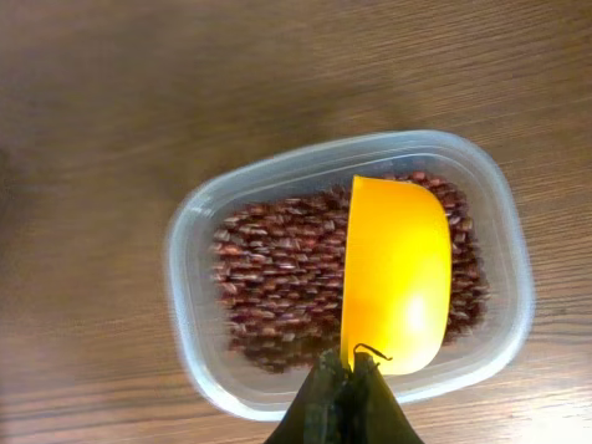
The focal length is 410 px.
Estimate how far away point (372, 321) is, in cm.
10.4
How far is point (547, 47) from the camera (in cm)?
25.4
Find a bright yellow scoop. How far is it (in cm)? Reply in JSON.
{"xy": [396, 296], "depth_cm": 10.5}
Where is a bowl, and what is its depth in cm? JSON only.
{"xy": [249, 392], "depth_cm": 18.7}
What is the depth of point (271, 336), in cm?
21.0
